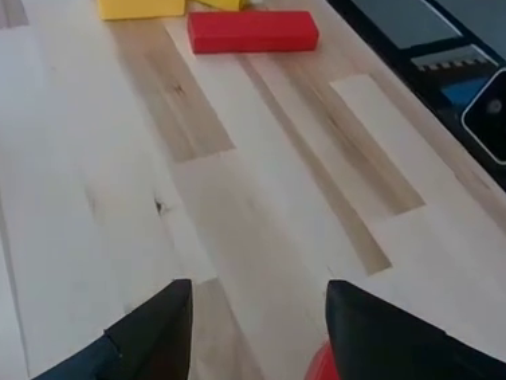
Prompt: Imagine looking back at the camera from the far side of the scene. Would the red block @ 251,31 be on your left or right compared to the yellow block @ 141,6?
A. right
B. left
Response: B.

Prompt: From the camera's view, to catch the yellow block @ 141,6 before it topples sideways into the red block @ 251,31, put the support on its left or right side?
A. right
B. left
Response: A.

